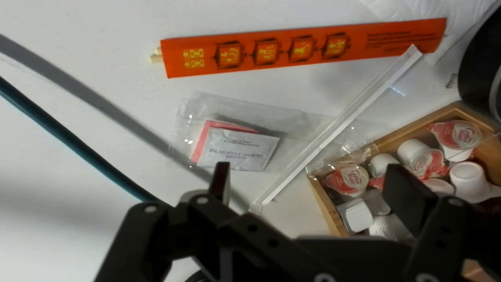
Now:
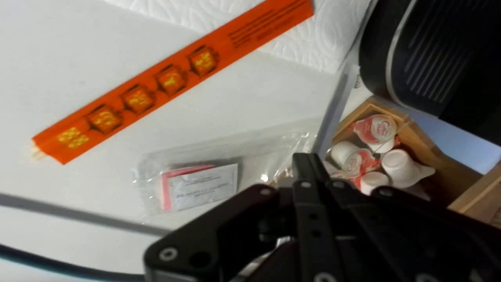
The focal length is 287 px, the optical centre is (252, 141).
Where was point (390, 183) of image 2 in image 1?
[454, 194]
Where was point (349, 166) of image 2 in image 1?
[417, 165]
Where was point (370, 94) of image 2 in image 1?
[458, 98]
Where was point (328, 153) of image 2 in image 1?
[394, 148]
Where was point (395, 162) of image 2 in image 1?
[467, 174]
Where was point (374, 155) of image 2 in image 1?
[445, 161]
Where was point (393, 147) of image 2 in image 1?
[467, 159]
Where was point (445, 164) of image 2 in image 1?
out of view
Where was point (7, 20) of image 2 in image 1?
out of view
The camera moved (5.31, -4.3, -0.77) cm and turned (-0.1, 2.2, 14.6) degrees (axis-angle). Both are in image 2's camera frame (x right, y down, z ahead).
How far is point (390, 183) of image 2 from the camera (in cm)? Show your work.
Same point in image 1: (454, 194)
Lens distortion: small
Corrected for the turn = (454, 194) rotated by (0.1, -2.2, -14.6) degrees = (445, 142)
Shift in x = 445 - 390 = 55 px
Pixels from centre = 445 - 252 = 193 px
Depth = (focal length × move right - pixels from centre × move ahead) / shift = (287 × 5.31 - 193 × (-0.77)) / 55 = (1523.97 - (-148.61)) / 55 = 1672.58 / 55 = 30.4 cm
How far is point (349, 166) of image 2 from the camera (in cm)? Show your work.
Same point in image 1: (417, 165)
Lens distortion: small
Corrected for the turn = (417, 165) rotated by (0.1, -2.2, -14.6) degrees = (403, 124)
Shift in x = 403 - 349 = 54 px
Pixels from centre = 403 - 252 = 151 px
Depth = (focal length × move right - pixels from centre × move ahead) / shift = (287 × 5.31 - 151 × (-0.77)) / 54 = (1523.97 - (-116.27)) / 54 = 1640.24 / 54 = 30.4 cm
